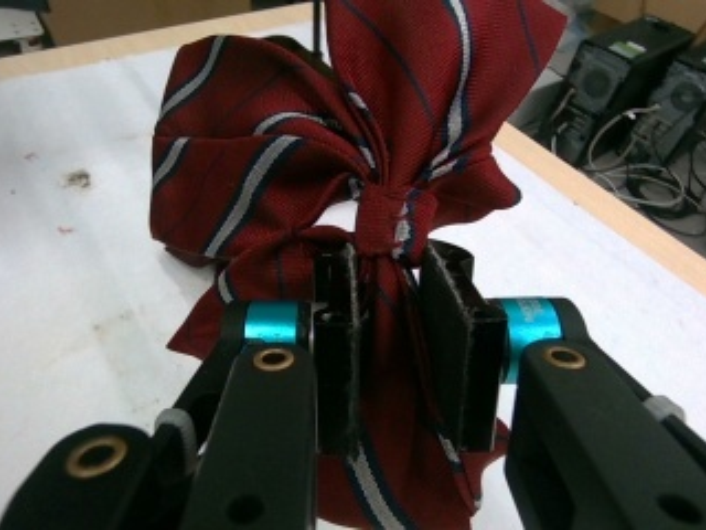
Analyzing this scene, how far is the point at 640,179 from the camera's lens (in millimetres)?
1536

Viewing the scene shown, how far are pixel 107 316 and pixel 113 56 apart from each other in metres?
0.351

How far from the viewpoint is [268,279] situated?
94 mm

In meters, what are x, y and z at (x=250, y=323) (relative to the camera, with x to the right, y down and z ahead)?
(-0.017, 0.009, 0.077)

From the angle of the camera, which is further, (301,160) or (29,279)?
(29,279)

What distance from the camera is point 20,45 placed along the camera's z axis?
1.610 metres

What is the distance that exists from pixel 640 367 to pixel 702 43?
1615 mm

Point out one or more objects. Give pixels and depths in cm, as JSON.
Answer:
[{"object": "striped bow", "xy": [347, 144], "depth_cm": 9.2}]

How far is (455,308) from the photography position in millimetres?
76

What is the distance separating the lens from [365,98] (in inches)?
3.59

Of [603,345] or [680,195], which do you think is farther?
[680,195]

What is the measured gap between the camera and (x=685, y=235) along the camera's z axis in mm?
1388

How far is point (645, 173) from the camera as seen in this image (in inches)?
60.55

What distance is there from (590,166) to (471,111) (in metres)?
1.664

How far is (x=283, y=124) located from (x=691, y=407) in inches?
12.35

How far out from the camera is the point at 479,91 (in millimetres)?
91

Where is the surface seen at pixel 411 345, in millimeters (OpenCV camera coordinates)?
(11, 15, 87)

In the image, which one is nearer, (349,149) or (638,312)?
(349,149)
